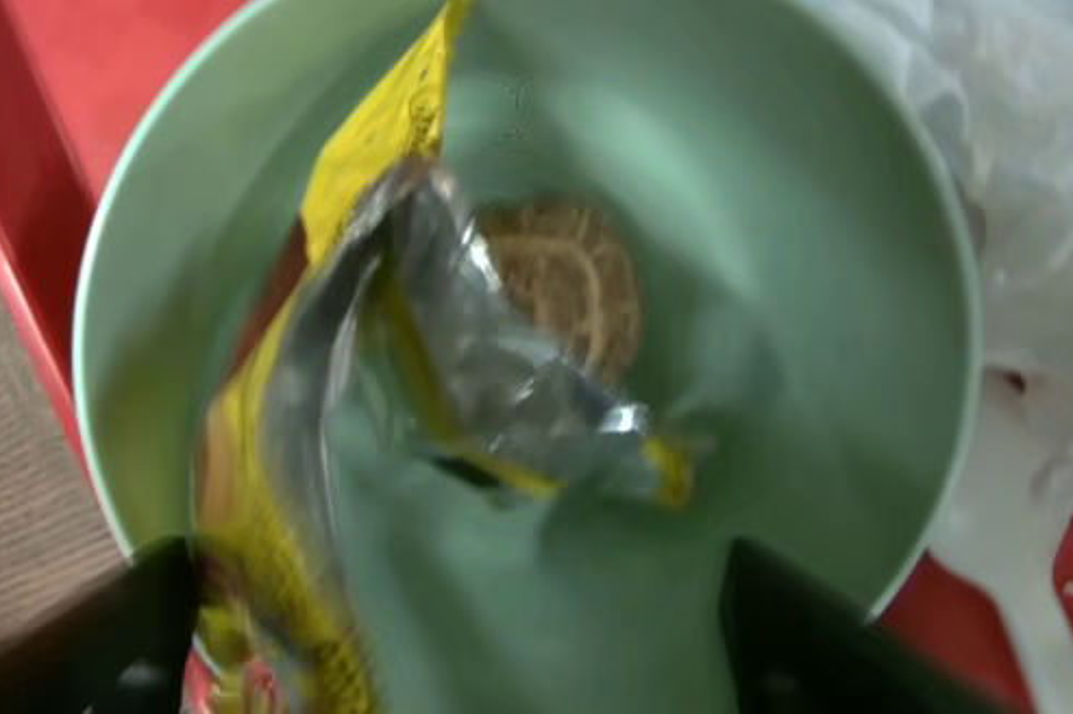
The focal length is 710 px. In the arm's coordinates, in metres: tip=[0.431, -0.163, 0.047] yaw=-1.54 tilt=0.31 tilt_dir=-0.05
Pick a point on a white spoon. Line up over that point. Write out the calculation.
White spoon: at (997, 530)
Going straight down, the gripper lands at: (456, 520)
Error right in the image ≈ 0.118 m
Error up in the image ≈ -0.019 m
Image right, in the arm's axes = (cos(yaw), sin(yaw)) = (cos(-1.54), sin(-1.54)) = (0.031, -1.000)
Image up, in the arm's axes = (-sin(yaw), cos(yaw)) = (1.000, 0.031)
Move = error right * image right + error up * image up = 0.118 * (0.031, -1.000) + (-0.019) * (1.000, 0.031) = (-0.015, -0.119) m
Target = tip + move = (0.431, -0.163) + (-0.015, -0.119) = (0.416, -0.282) m
Length of the move = sqrt((-0.015)^2 + (-0.119)^2) = 0.120 m
Lined up before the move (within 0.02 m)? 0.120 >= 0.02, so no
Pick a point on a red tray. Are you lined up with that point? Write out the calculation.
Red tray: at (40, 20)
Going straight down, the gripper lands at: (456, 520)
Error right in the image ≈ -0.076 m
Error up in the image ≈ 0.083 m
Image right, in the arm's axes = (cos(yaw), sin(yaw)) = (cos(-1.54), sin(-1.54)) = (0.031, -1.000)
Image up, in the arm's axes = (-sin(yaw), cos(yaw)) = (1.000, 0.031)
Move = error right * image right + error up * image up = -0.076 * (0.031, -1.000) + 0.083 * (1.000, 0.031) = (0.081, 0.079) m
Target = tip + move = (0.431, -0.163) + (0.081, 0.079) = (0.512, -0.084) m
Length of the move = sqrt(0.081^2 + 0.079^2) = 0.113 m
Lined up (within 0.02 m)? 0.113 >= 0.02, so no
